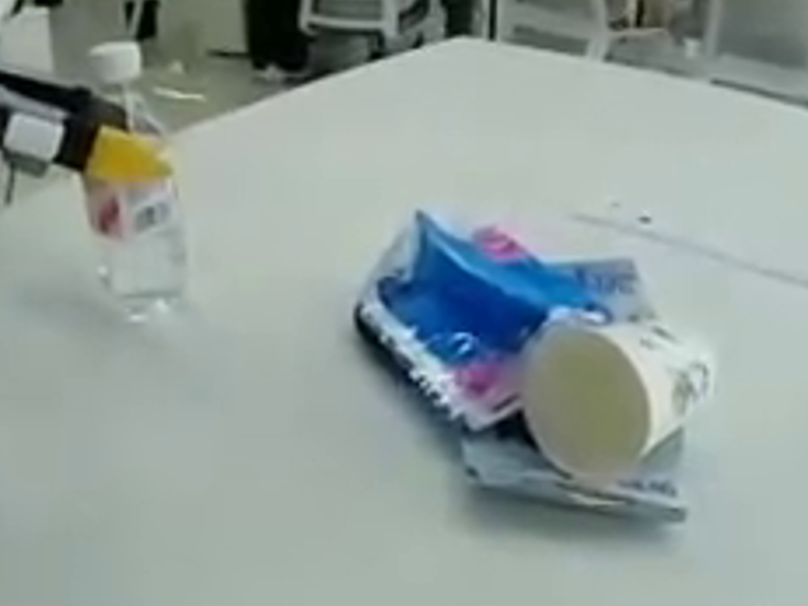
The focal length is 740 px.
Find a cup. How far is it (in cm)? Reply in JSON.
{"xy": [613, 390], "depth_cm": 30.7}
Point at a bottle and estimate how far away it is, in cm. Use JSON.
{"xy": [131, 215], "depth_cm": 42.3}
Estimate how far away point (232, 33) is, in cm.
435.4
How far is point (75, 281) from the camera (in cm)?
51.3
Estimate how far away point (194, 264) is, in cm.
53.6
